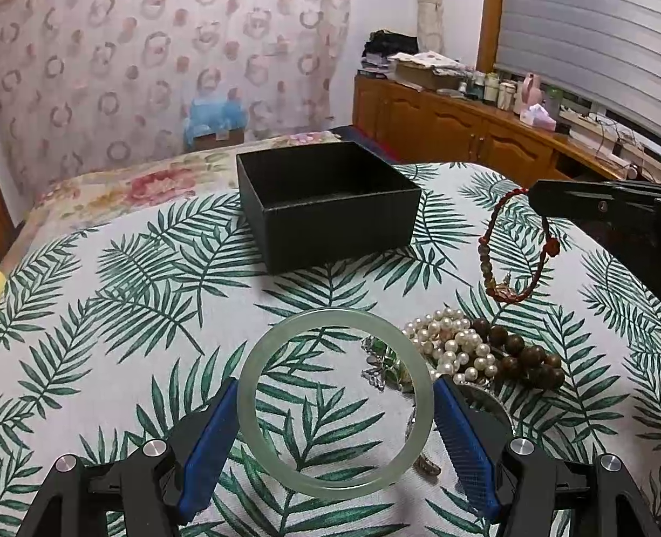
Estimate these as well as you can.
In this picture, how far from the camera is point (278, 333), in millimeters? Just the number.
120
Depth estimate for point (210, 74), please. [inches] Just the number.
66.3
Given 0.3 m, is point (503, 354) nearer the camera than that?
yes
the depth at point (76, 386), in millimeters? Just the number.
160
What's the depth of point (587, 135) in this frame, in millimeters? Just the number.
1139
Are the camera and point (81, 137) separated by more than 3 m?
no
